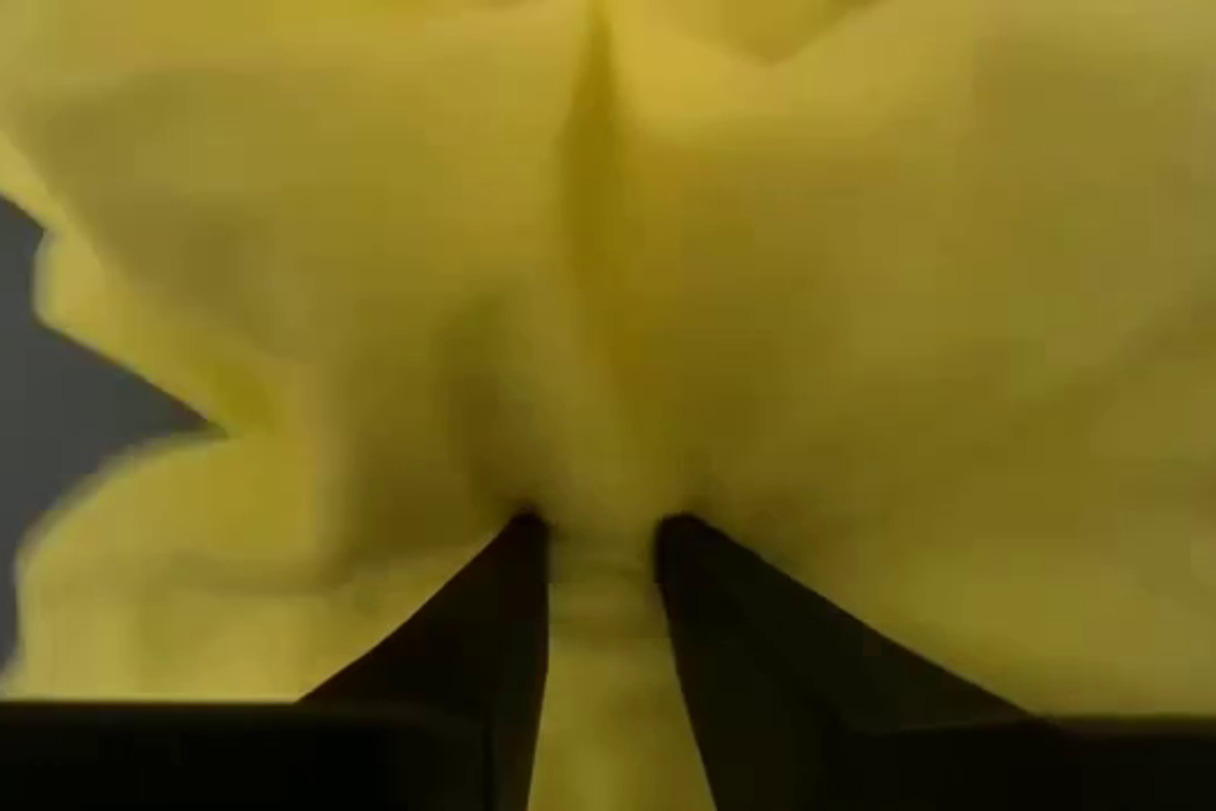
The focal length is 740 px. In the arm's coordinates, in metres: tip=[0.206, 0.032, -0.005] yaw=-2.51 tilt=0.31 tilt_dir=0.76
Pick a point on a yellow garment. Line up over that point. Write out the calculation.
Yellow garment: at (600, 493)
Spot straight below the gripper: (609, 536)
Gap right in the picture ≈ -0.002 m
Gap up in the picture ≈ 0.006 m
Picture right, in the arm's axes = (cos(yaw), sin(yaw)) = (cos(-2.51), sin(-2.51)) = (-0.807, -0.590)
Picture up, in the arm's axes = (-sin(yaw), cos(yaw)) = (0.590, -0.807)
Move = gap right · picture right + gap up · picture up = -0.002 · (-0.807, -0.590) + 0.006 · (0.590, -0.807) = (0.005, -0.004) m
Goal = tip + move = (0.206, 0.032) + (0.005, -0.004) = (0.211, 0.028) m
Length of the move = √(0.005² + (-0.004)²) = 0.006 m
Already lined up (within 0.02 m)? 0.006 < 0.02, so yes
